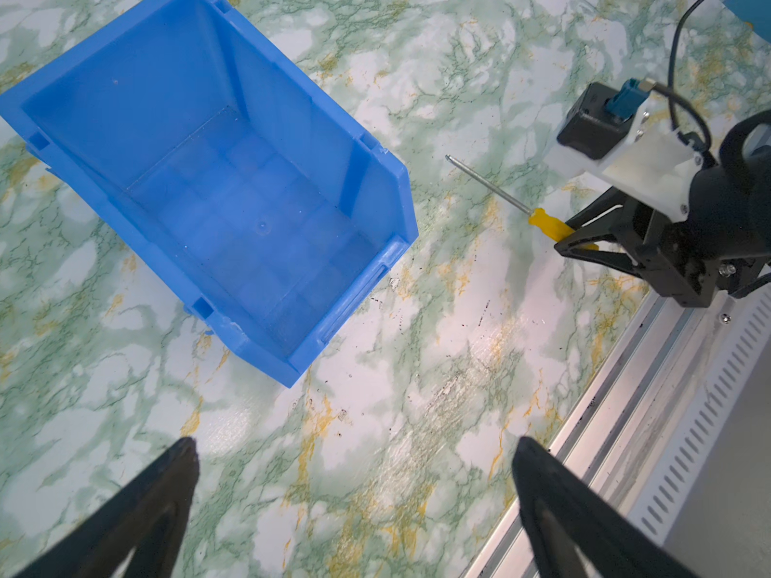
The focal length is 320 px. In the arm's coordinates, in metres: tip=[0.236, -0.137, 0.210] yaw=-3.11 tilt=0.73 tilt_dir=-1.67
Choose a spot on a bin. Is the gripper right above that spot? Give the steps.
Bin: pixel (396, 199)
Spot straight below the gripper: (321, 391)
Error right in the image ≈ 0.047 m
Error up in the image ≈ 0.129 m
Image right, in the arm's axes = (cos(yaw), sin(yaw)) = (cos(-3.11), sin(-3.11)) = (-1.000, -0.032)
Image up, in the arm's axes = (-sin(yaw), cos(yaw)) = (0.032, -1.000)
Move = error right · image right + error up · image up = 0.047 · (-1.000, -0.032) + 0.129 · (0.032, -1.000) = (-0.043, -0.131) m
New position = tip + move = (0.236, -0.137) + (-0.043, -0.131) = (0.193, -0.268) m
Distance to move = √((-0.043)² + (-0.131)²) = 0.138 m
Lined up (within 0.02 m)? 0.138 ≥ 0.02, so no
